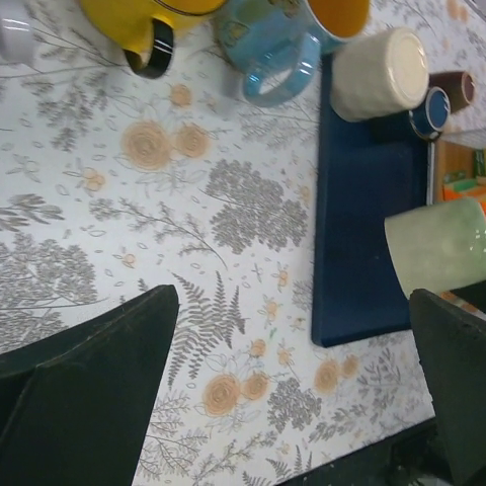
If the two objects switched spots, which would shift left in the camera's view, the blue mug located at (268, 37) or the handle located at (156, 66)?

The blue mug.

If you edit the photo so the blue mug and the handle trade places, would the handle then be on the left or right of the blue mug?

Right.

